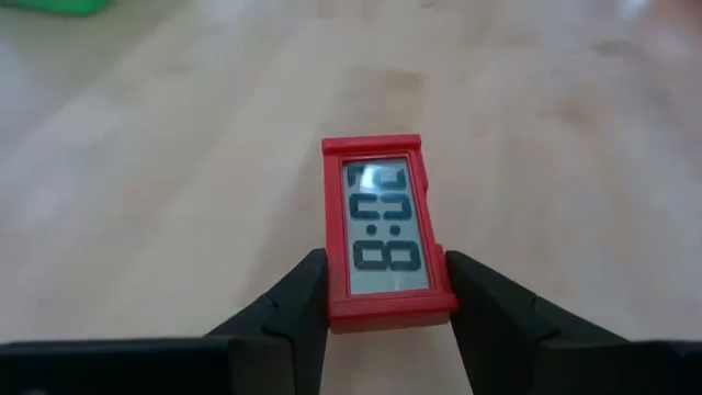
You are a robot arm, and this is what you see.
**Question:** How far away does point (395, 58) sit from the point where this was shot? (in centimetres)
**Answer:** 22.3 cm

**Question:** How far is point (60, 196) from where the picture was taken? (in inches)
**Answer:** 6.0 in

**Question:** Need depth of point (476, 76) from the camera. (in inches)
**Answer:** 8.3 in

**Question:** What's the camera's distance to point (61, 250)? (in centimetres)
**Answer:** 13.7 cm

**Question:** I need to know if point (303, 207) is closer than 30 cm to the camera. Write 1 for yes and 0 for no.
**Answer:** 1

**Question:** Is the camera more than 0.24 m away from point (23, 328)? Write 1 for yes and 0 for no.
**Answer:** 0

